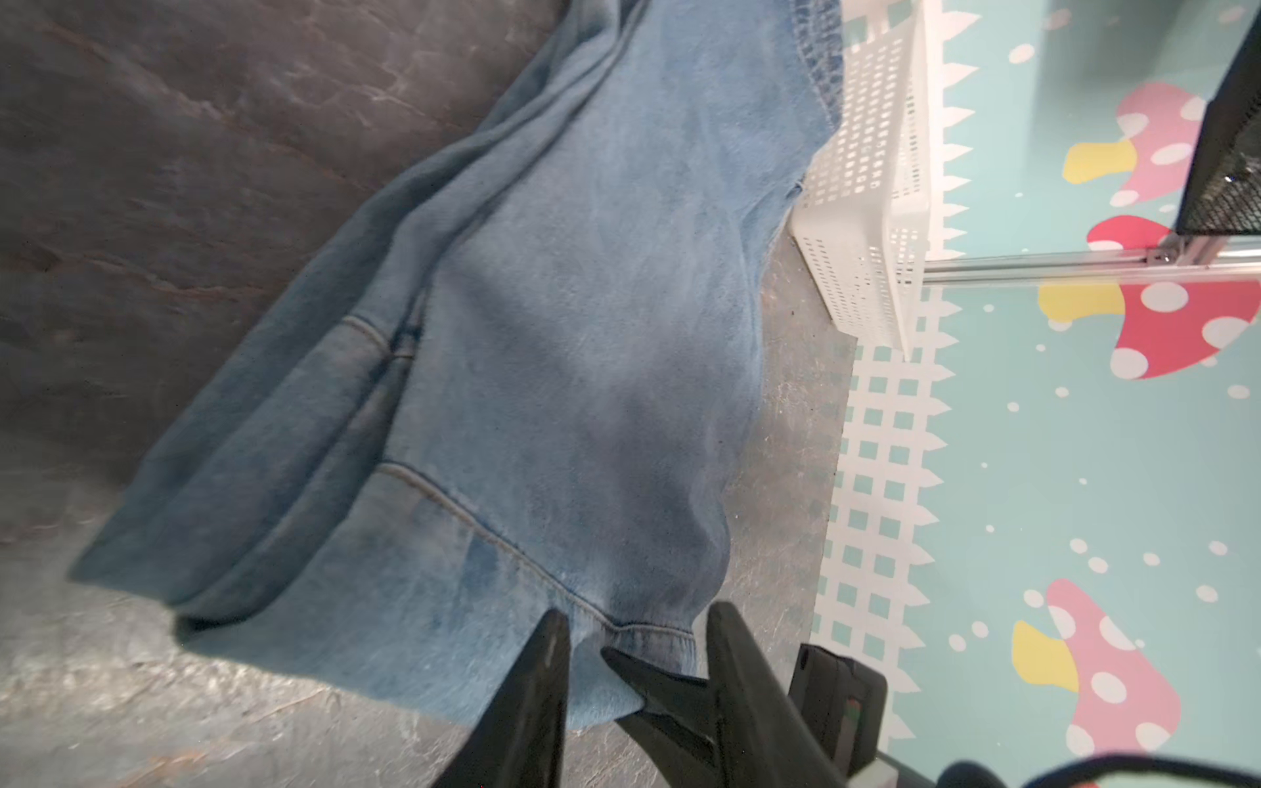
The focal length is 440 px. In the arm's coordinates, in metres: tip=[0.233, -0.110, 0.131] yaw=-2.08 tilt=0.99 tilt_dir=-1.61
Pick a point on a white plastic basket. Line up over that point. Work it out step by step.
White plastic basket: at (860, 215)
Spot straight below the gripper: (452, 546)
Gap right in the image ≈ 0.400 m
Gap up in the image ≈ 0.173 m
Image right, in the arm's axes = (cos(yaw), sin(yaw)) = (cos(-2.08), sin(-2.08)) = (-0.487, -0.873)
Image up, in the arm's axes = (-sin(yaw), cos(yaw)) = (0.873, -0.487)
Move = gap right × image right + gap up × image up = 0.400 × (-0.487, -0.873) + 0.173 × (0.873, -0.487) = (-0.044, -0.433) m
New position = tip + move = (0.233, -0.110) + (-0.044, -0.433) = (0.189, -0.543) m
Length of the move = √((-0.044)² + (-0.433)²) = 0.435 m
Lined up to begin with (within 0.02 m)? 0.435 ≥ 0.02, so no
